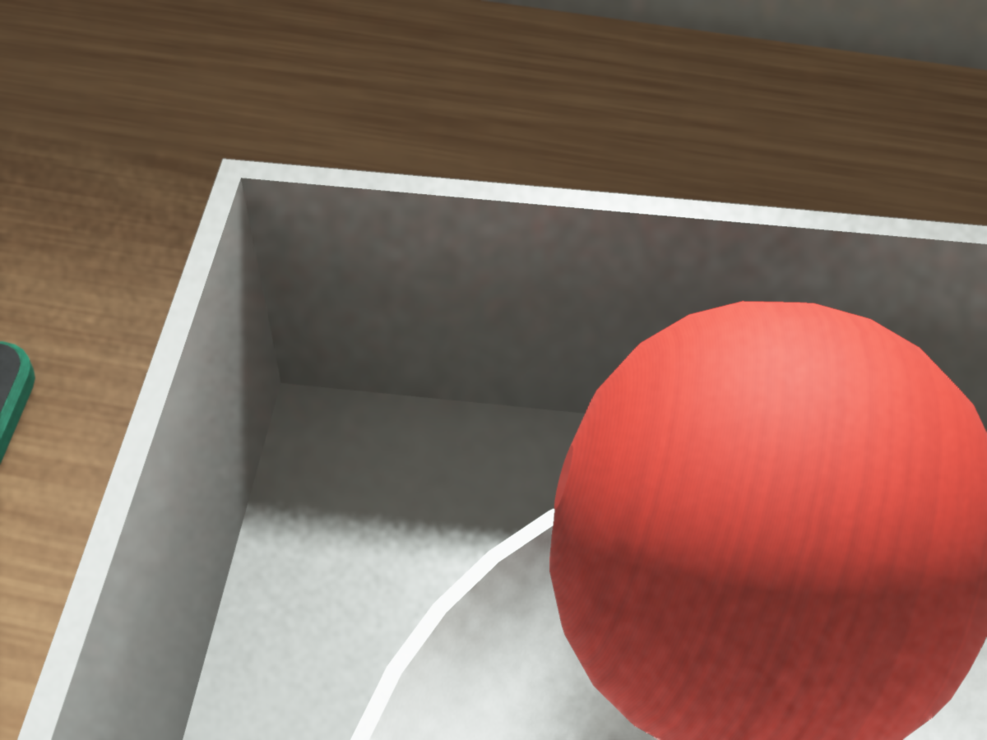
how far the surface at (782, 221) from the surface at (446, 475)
Looks like 10.3 cm.
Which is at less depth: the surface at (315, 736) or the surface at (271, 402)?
Closer: the surface at (315, 736)
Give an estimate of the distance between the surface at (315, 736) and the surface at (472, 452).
Roughly 8.0 cm.
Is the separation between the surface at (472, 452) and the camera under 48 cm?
yep
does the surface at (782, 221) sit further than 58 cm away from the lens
nope
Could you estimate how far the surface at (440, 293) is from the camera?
I'd say 31.3 cm.
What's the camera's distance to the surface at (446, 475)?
The camera is 33.0 cm from the surface at (446, 475).
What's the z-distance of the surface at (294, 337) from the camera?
About 33.2 cm from the camera.
